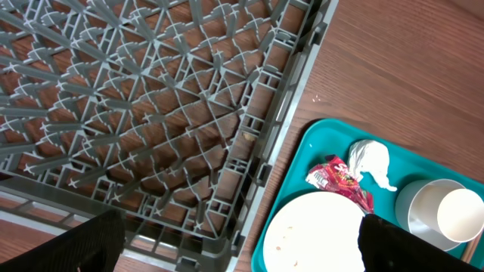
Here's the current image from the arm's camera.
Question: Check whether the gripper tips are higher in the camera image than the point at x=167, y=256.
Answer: yes

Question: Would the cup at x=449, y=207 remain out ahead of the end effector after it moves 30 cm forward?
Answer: no

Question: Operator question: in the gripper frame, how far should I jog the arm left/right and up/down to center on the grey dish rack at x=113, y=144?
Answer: left 19.4 cm and down 10.0 cm

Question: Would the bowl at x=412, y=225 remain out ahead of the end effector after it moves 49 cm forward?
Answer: no

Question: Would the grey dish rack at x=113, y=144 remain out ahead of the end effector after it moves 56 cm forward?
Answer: no

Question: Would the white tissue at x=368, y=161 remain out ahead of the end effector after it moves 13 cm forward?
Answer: yes

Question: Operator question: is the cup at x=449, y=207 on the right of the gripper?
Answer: yes

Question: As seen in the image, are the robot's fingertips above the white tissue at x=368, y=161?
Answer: no

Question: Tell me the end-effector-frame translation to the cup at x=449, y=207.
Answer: right 29.6 cm, down 17.1 cm and forward 19.8 cm

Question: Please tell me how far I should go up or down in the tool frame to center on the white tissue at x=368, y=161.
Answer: down 13.6 cm

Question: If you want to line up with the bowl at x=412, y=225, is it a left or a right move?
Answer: right

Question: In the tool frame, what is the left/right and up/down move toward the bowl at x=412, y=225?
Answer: right 27.2 cm and down 22.8 cm

